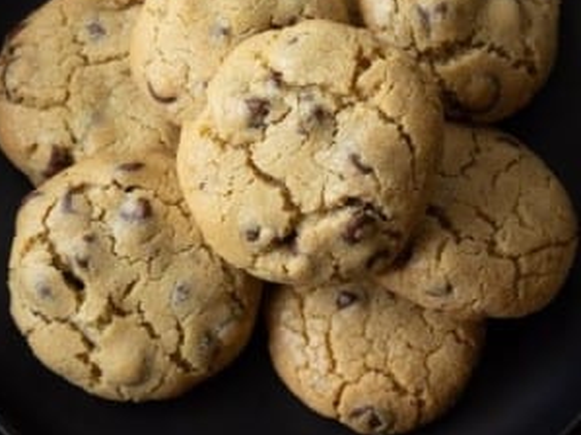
Could you estimate how far point (148, 183) is from the camera? roughly 749 mm
depth from camera for the cookie at pixel (311, 154) roughly 715 mm
Estimate the camera's range to the stack of cookies at pixel (288, 160). roughly 716 mm
